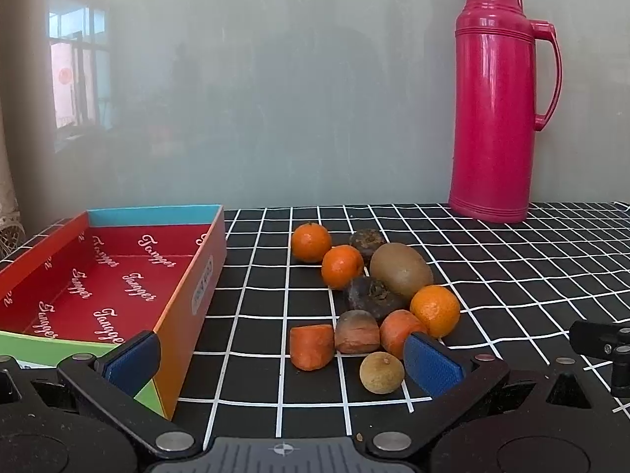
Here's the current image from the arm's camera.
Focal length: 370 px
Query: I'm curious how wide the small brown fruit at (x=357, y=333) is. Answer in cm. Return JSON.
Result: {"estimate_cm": 2.9}
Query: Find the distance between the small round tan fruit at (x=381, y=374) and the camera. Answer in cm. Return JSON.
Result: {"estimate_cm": 20.6}
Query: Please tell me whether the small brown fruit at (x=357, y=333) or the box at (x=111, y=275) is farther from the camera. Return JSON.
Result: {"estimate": "box"}
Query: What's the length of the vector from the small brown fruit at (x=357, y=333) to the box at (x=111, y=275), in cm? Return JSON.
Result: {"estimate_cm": 26.6}
